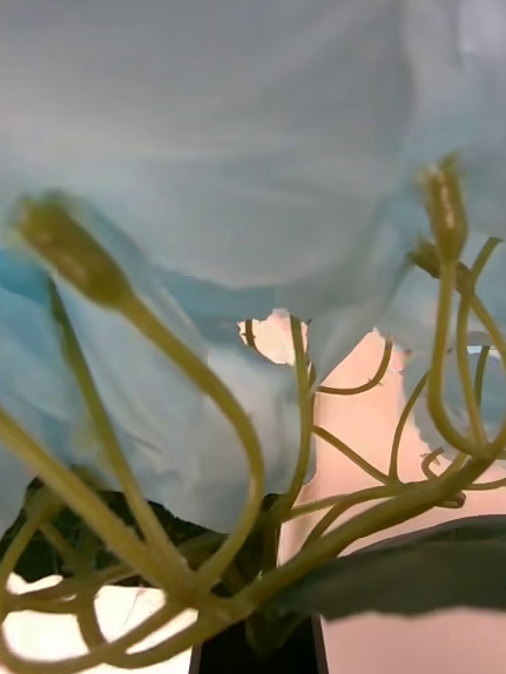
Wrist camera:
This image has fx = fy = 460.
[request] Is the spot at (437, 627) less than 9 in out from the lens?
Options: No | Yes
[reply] No
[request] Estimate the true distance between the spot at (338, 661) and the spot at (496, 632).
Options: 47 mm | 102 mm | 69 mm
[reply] 102 mm
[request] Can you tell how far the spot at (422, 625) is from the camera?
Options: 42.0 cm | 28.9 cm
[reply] 28.9 cm
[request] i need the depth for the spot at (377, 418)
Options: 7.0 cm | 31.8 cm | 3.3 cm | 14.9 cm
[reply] 31.8 cm
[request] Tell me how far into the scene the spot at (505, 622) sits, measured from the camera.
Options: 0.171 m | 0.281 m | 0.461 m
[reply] 0.281 m
